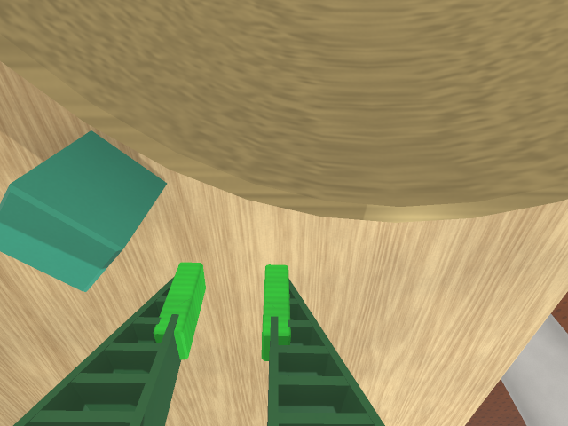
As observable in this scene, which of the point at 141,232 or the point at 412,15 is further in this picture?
the point at 141,232

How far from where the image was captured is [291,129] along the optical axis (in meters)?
0.057

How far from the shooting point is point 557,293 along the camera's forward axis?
0.439ft

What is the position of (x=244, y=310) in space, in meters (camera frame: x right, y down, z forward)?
(-0.019, 0.046, 0.144)

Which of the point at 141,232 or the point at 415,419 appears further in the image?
the point at 415,419

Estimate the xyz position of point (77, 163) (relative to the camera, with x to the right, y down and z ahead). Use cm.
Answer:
(-5.6, -1.3, 8.3)

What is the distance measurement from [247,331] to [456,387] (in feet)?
0.430

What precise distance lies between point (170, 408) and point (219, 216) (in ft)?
0.543

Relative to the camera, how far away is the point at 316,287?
0.134 meters

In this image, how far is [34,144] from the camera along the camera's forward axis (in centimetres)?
9.9

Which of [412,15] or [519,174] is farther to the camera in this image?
[412,15]

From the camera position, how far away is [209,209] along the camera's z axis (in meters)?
0.112

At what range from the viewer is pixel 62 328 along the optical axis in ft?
0.509

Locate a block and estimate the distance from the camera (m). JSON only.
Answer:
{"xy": [76, 210], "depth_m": 0.074}

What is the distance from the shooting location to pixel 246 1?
0.064m

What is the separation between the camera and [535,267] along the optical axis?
12.5 centimetres

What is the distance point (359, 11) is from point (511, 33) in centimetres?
3.1
